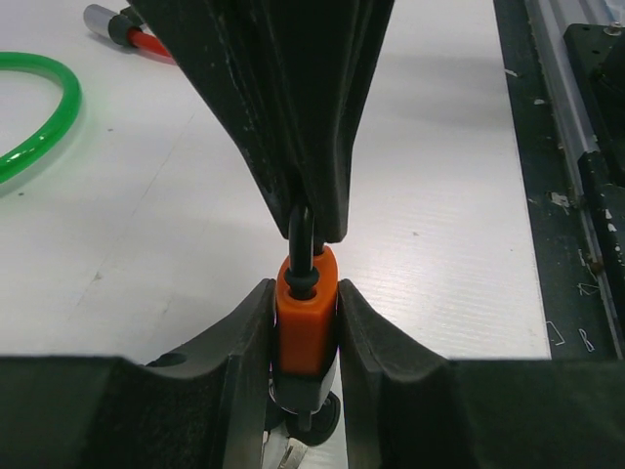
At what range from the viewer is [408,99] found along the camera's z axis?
0.980ft

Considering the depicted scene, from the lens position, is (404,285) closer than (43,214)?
Yes

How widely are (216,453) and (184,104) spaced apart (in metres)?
0.287

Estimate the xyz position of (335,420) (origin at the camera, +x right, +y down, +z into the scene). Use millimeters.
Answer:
(9, 77, 160)

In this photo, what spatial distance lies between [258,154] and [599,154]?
0.271m

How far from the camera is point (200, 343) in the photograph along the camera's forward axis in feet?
0.279

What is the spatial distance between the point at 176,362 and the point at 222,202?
176 mm

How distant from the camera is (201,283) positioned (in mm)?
204

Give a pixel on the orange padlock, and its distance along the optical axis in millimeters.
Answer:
(306, 318), 113 millimeters

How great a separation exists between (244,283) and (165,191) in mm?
89

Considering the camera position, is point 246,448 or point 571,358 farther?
point 571,358

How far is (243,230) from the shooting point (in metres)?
0.225

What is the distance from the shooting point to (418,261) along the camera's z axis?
8.35 inches

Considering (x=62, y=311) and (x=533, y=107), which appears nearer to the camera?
(x=62, y=311)

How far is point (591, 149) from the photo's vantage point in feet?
0.857

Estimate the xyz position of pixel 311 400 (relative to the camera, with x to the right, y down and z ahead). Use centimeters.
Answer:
(-0.1, 5.3, 12.6)

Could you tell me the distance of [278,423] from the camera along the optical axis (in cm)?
16.1

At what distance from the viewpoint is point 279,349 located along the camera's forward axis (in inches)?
4.70
